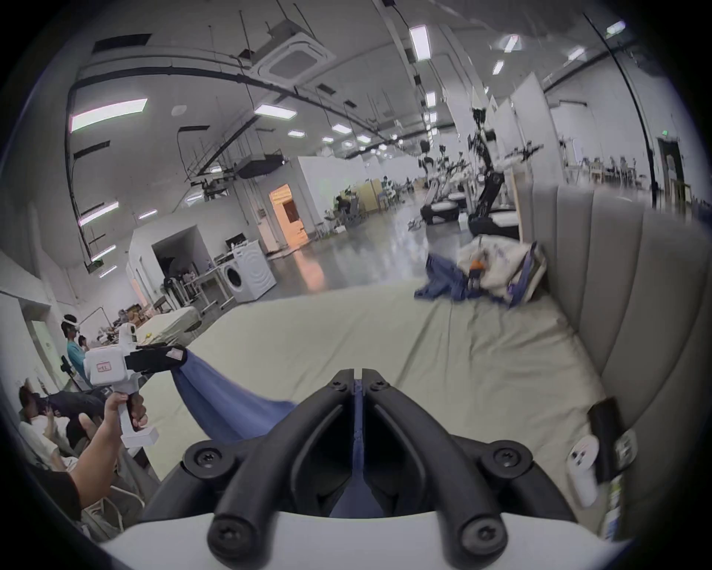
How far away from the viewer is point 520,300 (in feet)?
1.76

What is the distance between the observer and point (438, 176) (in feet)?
10.72

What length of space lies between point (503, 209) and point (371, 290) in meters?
2.03

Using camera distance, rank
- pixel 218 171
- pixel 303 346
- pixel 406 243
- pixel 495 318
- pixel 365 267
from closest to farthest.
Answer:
pixel 495 318 < pixel 303 346 < pixel 365 267 < pixel 406 243 < pixel 218 171

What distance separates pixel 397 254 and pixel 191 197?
7398 mm

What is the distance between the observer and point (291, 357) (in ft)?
2.37

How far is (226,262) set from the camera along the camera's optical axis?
2973mm

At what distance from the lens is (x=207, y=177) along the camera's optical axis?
5569 millimetres

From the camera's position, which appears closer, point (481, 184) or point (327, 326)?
point (327, 326)

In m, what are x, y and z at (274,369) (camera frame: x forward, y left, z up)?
(0.690, 0.296, -0.302)

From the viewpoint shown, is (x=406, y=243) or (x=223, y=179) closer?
(x=406, y=243)

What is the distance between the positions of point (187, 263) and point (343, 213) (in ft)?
19.39

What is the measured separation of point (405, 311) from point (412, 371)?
0.29 m

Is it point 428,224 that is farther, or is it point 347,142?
point 347,142

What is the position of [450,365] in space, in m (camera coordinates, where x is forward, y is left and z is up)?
(0.472, -0.238, -0.200)

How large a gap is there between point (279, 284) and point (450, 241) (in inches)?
111.53

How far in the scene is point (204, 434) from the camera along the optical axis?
0.44 m

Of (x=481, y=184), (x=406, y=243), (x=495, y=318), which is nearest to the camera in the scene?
(x=495, y=318)

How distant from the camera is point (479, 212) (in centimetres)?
203.8

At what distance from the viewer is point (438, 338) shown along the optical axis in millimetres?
577

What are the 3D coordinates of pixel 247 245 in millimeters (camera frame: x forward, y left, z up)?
(3028, 1717, 638)

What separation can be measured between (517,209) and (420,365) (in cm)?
74.6

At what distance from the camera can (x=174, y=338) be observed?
1.51 m
